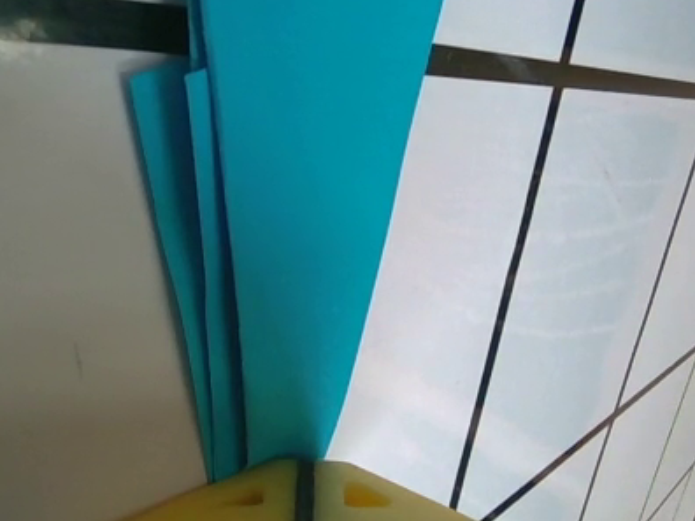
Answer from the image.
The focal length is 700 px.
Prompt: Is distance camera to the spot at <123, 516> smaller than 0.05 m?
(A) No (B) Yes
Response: (A) No

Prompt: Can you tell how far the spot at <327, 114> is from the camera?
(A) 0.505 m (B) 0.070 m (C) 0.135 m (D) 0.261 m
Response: (B) 0.070 m

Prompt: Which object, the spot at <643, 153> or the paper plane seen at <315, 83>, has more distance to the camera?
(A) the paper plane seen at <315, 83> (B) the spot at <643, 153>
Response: (B) the spot at <643, 153>

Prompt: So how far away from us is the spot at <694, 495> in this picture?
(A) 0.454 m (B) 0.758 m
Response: (A) 0.454 m

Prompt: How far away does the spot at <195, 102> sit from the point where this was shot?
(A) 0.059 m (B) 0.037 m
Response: (A) 0.059 m

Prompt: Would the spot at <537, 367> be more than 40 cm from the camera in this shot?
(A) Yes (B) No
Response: (B) No

